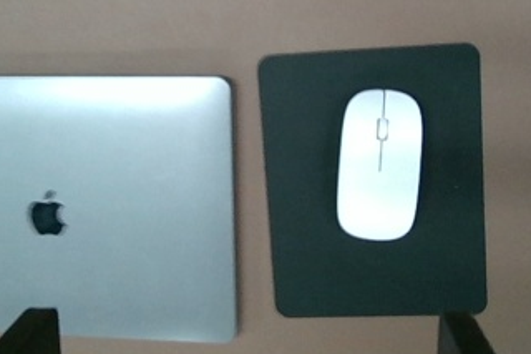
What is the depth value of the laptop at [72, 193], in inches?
19.9
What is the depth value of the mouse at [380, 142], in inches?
18.4
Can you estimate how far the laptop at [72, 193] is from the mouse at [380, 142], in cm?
24.5
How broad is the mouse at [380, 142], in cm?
6.0
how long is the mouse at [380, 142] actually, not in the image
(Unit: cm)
11.3
